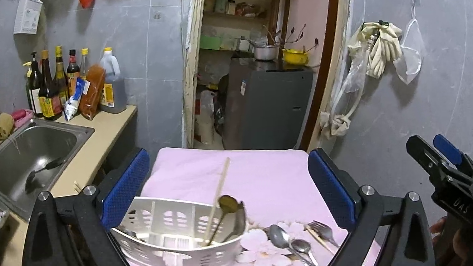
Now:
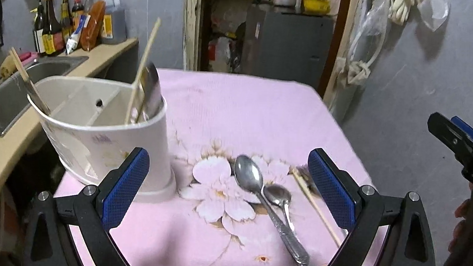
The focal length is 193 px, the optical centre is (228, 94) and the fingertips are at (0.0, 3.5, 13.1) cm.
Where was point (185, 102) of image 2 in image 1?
[214, 185]
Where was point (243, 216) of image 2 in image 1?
[285, 264]
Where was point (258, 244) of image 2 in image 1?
out of view
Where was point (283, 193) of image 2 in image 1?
[304, 243]
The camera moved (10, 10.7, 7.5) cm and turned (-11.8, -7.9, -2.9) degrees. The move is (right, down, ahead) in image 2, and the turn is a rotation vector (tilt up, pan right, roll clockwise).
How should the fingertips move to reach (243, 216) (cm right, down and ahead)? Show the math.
In image 1: (285, 264)
Lens distortion: too large to triangulate
Estimated depth: about 19.1 cm
Right of the camera: about 1.7 cm
Down from the camera: about 14.2 cm
Offset = (right, down, depth) - fingertips = (1.7, 14.2, 19.1) - (0.0, 3.5, 13.1) = (1.7, 10.7, 6.0) cm
Would the fingertips close on that exact spot? no
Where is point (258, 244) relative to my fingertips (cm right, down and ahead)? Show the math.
In image 1: out of view, so can't triangulate
Estimated depth: about 16.0 cm
Right of the camera: about 3.3 cm
Down from the camera: about 16.3 cm
Offset = (right, down, depth) - fingertips = (3.3, 16.3, 16.0) - (0.0, 3.5, 13.1) = (3.3, 12.8, 2.9) cm
Would the fingertips close on that exact spot? no
